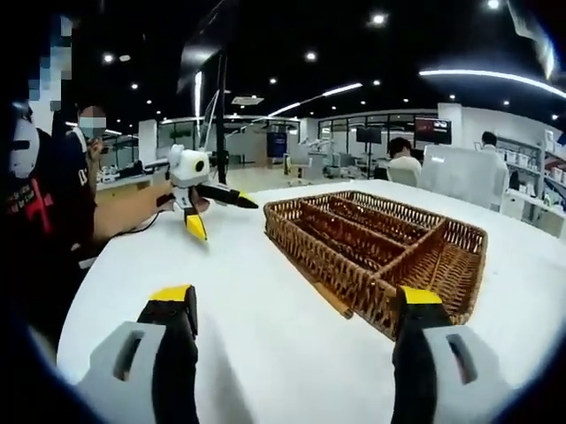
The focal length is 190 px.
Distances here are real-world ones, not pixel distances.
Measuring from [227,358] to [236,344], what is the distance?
0.061ft

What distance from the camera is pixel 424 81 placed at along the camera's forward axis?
2.734 meters

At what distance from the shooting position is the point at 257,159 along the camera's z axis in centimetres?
573.7

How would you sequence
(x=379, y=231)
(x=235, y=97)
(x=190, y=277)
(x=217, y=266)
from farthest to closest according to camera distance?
(x=235, y=97) → (x=379, y=231) → (x=217, y=266) → (x=190, y=277)

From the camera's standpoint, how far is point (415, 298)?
0.079 m

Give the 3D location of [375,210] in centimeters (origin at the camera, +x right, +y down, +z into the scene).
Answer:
(15.2, 0.9, 32.3)

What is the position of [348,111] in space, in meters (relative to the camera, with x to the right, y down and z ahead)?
(1.769, -2.982, 5.211)

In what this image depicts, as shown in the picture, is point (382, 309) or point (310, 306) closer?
point (382, 309)

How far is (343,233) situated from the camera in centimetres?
28.5

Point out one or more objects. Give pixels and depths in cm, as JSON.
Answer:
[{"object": "tray", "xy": [372, 243], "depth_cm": 23.5}]

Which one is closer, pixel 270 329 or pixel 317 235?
pixel 270 329

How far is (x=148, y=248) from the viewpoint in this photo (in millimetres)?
266

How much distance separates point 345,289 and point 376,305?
41mm

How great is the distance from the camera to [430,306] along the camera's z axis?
0.067 meters

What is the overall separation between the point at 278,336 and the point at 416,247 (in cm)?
18.2

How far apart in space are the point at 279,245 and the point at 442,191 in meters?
0.900

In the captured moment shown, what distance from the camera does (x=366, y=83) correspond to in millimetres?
3634

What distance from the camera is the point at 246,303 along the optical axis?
18.7 centimetres
